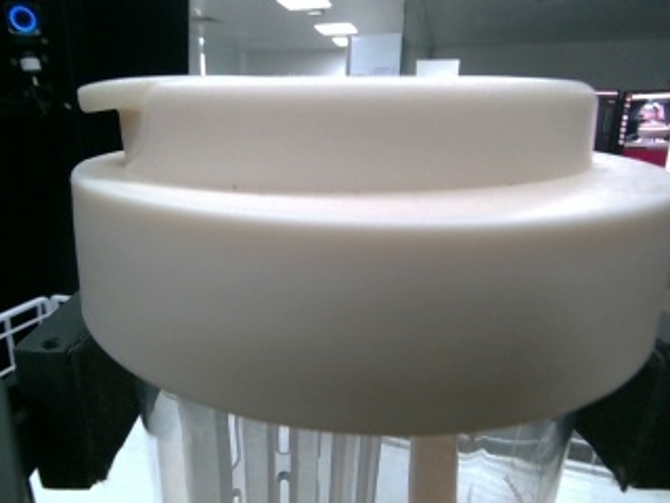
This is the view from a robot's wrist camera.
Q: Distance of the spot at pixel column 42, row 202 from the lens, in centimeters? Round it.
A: It's 117 cm away.
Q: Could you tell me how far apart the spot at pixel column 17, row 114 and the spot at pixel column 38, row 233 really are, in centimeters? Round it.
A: It comes to 32 cm.
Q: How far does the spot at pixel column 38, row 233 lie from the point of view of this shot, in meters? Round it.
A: It's about 1.19 m away.
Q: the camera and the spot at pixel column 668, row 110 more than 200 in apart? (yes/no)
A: No
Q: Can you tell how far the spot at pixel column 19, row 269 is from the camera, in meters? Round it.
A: The spot at pixel column 19, row 269 sits about 1.16 m away.
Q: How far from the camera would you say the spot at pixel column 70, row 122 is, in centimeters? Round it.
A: 113 cm, roughly.
